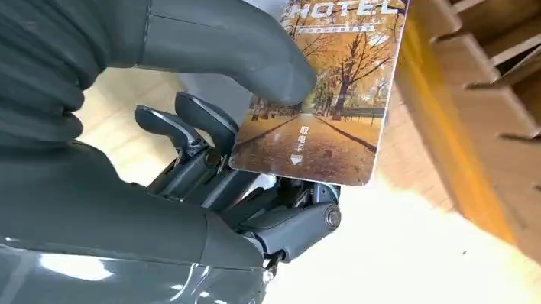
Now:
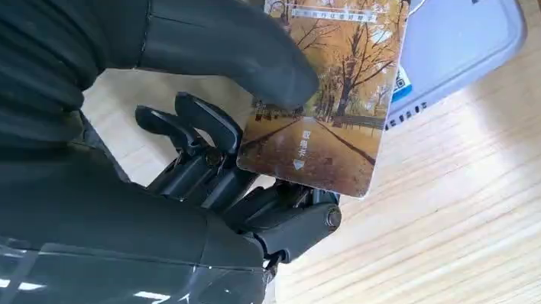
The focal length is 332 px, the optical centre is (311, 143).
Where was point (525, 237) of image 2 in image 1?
[413, 267]
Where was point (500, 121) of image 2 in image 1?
[382, 176]
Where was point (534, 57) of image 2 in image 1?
[400, 128]
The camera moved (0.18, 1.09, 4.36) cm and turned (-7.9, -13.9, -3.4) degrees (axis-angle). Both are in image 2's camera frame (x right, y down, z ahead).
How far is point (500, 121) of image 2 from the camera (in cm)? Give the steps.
In image 1: (382, 176)
Lens distortion: small
With the camera's turn undone = (382, 176) rotated by (7.9, 13.9, 3.4) degrees = (471, 138)
Disparity in x = 471 - 500 = -29 px
Pixels from centre = 471 - 311 = 160 px
Depth = (focal length * move right - pixels from centre * move ahead) / disparity = (332 * 0.18 - 160 * 4.36) / (-29) = (59.76 - 697.6) / (-29) = -637.84 / (-29) = 22.0 cm
